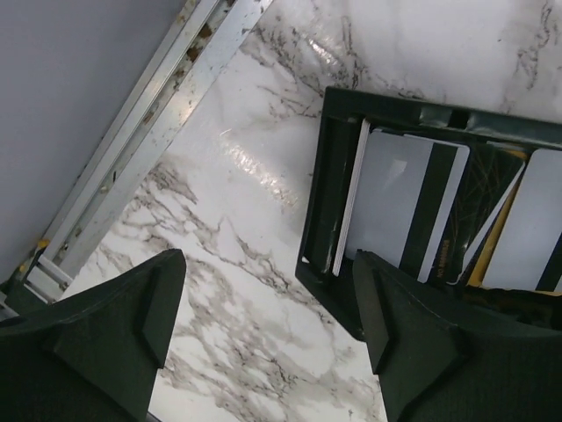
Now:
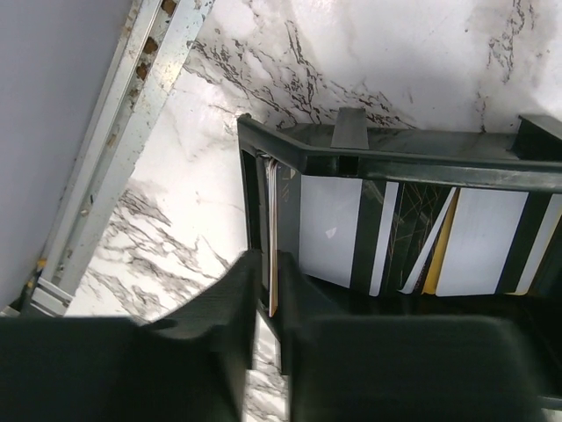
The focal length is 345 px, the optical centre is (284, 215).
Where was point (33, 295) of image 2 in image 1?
[29, 276]
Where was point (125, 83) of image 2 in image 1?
[174, 62]
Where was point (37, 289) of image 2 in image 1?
[34, 269]
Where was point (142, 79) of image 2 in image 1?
[192, 61]
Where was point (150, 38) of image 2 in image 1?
[206, 24]
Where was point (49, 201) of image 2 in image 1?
[72, 172]
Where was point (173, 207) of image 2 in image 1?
[203, 185]
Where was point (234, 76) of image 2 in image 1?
[286, 61]
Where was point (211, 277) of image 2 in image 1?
[228, 261]
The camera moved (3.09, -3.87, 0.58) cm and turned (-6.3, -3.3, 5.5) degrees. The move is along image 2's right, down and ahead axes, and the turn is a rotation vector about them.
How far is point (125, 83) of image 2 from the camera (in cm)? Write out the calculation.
Same point in image 1: (174, 62)
Lens distortion: small
Corrected for the turn = (174, 62) rotated by (6.3, 3.3, -5.5) degrees = (174, 29)
Shift in y = 29 − 83 = -54 px
Pixels from centre = 29 − 215 = -186 px
Depth = (focal length × move down − pixels from centre × move ahead) / shift = (345 × (-3.87) − (-186) × 0.58) / (-54) = (-1335.15 − (-107.88)) / (-54) = -1227.27 / (-54) = 22.7 cm
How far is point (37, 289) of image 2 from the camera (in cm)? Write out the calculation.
Same point in image 1: (34, 269)
Lens distortion: small
Corrected for the turn = (34, 269) rotated by (6.3, 3.3, -5.5) degrees = (70, 251)
Shift in y = 251 − 289 = -38 px
Pixels from centre = 251 − 215 = 36 px
Depth = (focal length × move down − pixels from centre × move ahead) / shift = (345 × (-3.87) − 36 × 0.58) / (-38) = (-1335.15 − 20.88) / (-38) = -1356.03 / (-38) = 35.7 cm
